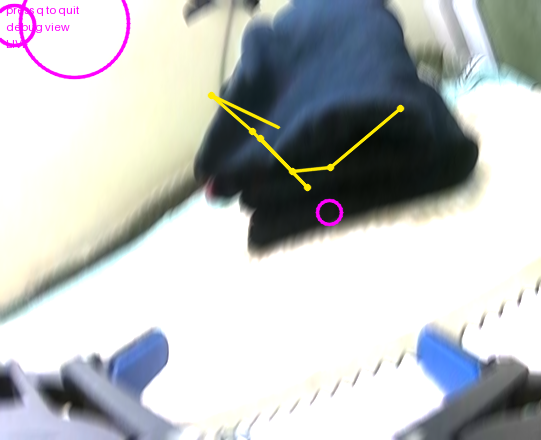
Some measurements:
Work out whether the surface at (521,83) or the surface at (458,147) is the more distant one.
the surface at (521,83)
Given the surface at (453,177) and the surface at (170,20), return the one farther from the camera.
the surface at (170,20)
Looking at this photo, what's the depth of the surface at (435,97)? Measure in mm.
around 231 mm
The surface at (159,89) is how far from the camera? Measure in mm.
around 513 mm
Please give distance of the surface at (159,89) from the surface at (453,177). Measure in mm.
around 430 mm
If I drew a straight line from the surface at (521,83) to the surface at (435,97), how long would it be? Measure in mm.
around 278 mm
